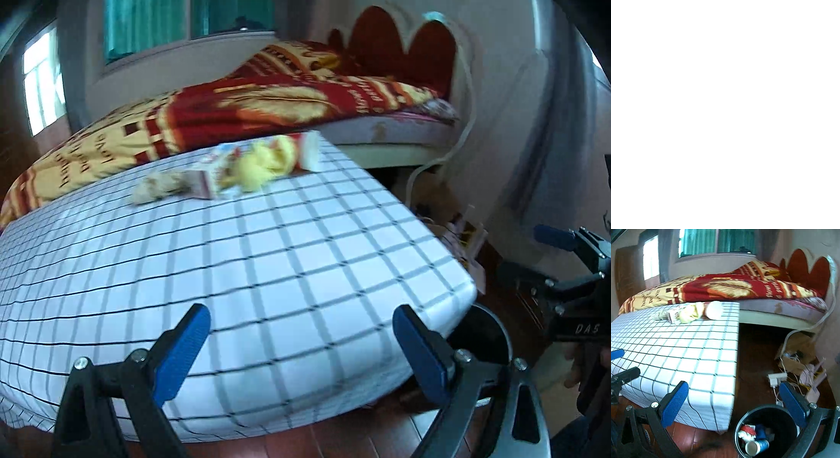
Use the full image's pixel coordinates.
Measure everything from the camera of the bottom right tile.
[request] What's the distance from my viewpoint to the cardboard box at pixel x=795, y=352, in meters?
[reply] About 0.795m
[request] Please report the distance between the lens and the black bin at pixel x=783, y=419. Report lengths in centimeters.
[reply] About 30.5cm
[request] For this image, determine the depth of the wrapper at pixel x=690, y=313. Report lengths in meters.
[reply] About 0.361m
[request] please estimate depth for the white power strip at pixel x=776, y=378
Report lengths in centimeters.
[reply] About 61.1cm
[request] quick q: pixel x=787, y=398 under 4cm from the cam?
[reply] No
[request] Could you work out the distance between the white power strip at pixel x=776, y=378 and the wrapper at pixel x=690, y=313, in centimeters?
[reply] About 61.3cm
